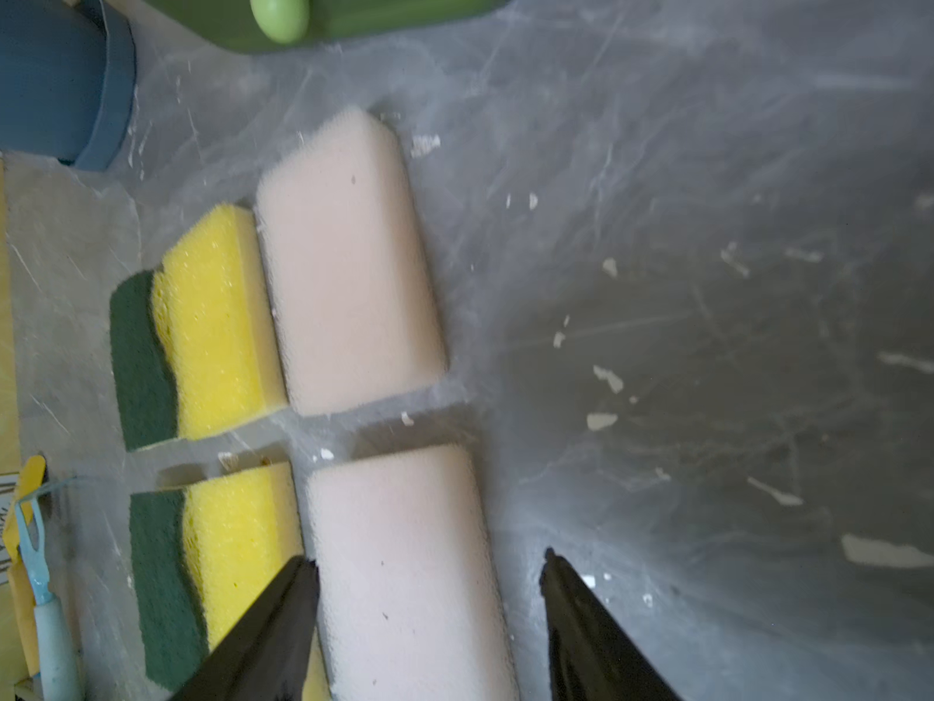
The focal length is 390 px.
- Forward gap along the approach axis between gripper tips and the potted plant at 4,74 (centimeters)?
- roughly 26.0 centimeters
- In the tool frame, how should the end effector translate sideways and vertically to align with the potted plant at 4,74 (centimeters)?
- left: 29.2 centimeters and up: 12.7 centimeters
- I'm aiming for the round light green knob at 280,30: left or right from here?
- left
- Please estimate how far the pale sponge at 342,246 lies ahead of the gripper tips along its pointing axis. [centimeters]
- roughly 10.4 centimeters
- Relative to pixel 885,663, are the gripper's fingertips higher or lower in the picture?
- higher
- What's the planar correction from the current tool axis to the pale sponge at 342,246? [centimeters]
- left: 3.3 centimeters and up: 5.1 centimeters
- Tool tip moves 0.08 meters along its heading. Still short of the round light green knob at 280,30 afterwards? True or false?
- true
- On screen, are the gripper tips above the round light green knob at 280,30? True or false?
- false
